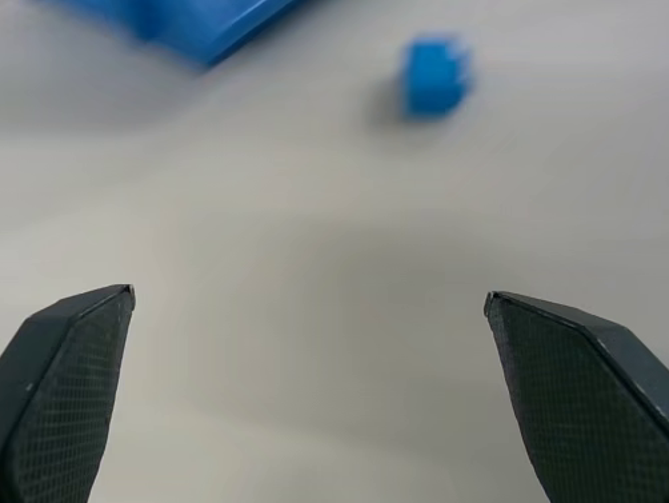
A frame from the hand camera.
Q1. Please work out how wide the blue block seen at column 433, row 75 is. Give it in centimetres. Just the number.
A1. 2.5

